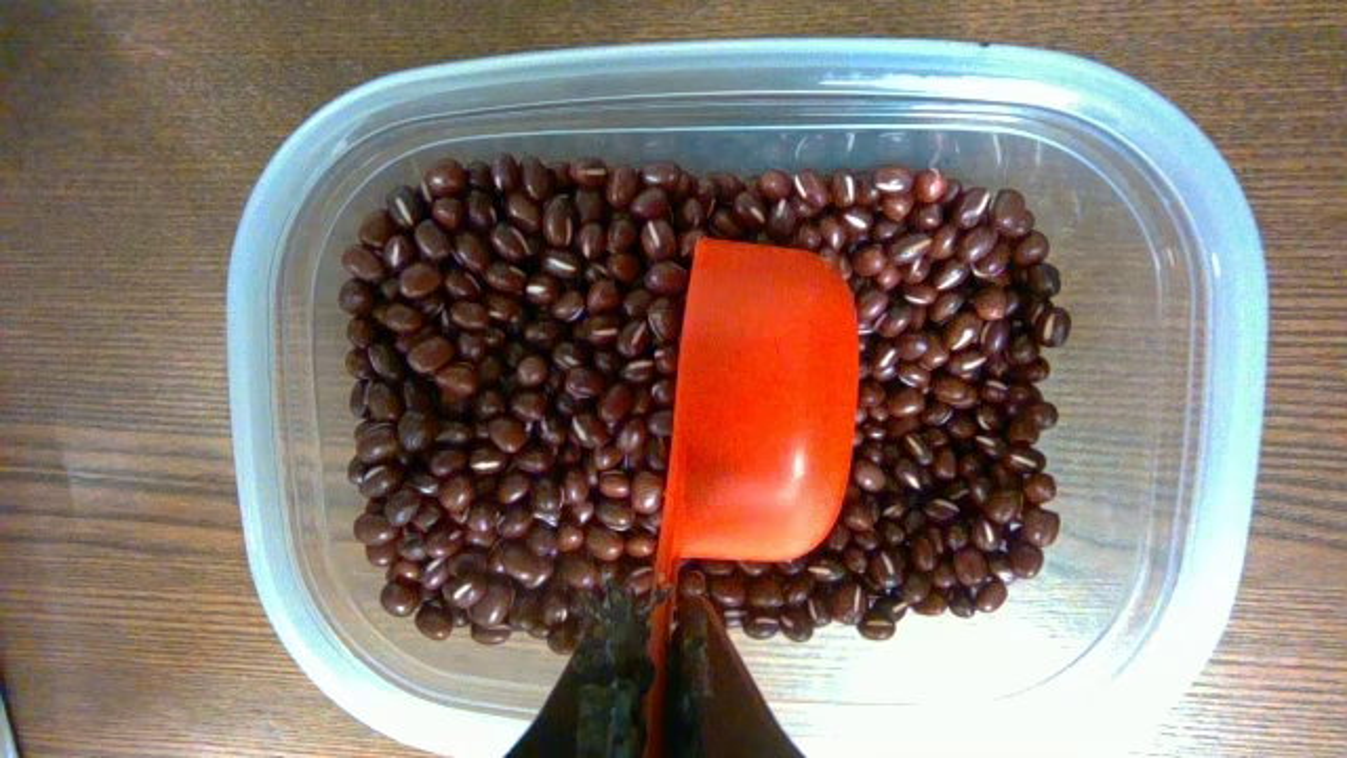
Q: How wide does the orange scoop at (769, 354) measure?
A: About 0.028 m
Q: what depth is the orange scoop at (769, 354) at
A: About 0.106 m
Q: Work out how long the orange scoop at (769, 354) is.
A: About 0.052 m
